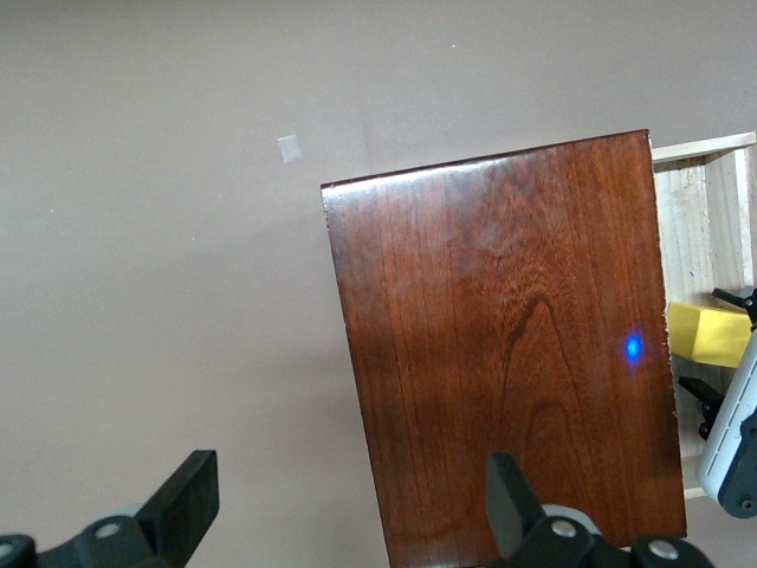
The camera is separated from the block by 40.2 centimetres.
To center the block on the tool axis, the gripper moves 29.8 centimetres right and 0.0 centimetres up.
